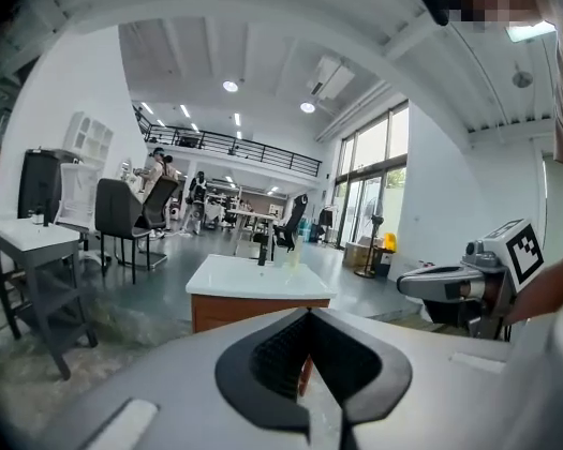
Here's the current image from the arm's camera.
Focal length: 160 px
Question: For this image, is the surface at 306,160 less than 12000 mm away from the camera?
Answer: Yes

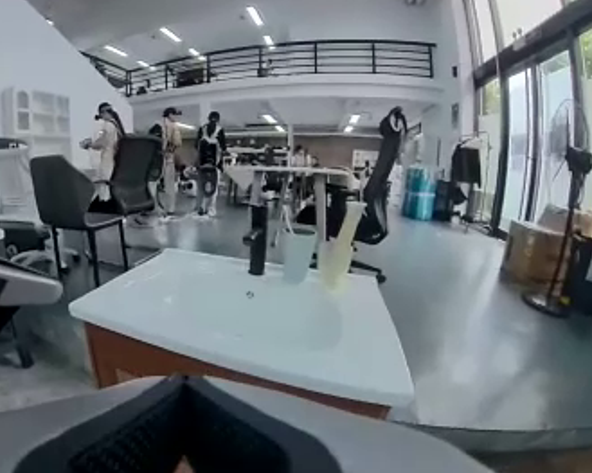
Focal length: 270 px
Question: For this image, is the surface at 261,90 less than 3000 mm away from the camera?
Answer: No

